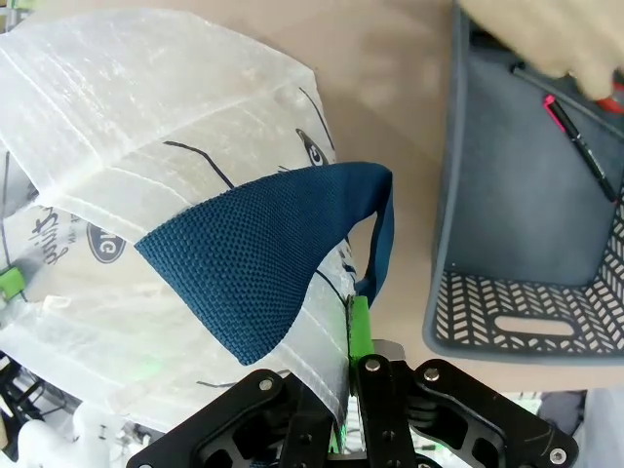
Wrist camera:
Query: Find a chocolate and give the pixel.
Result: no chocolate in view
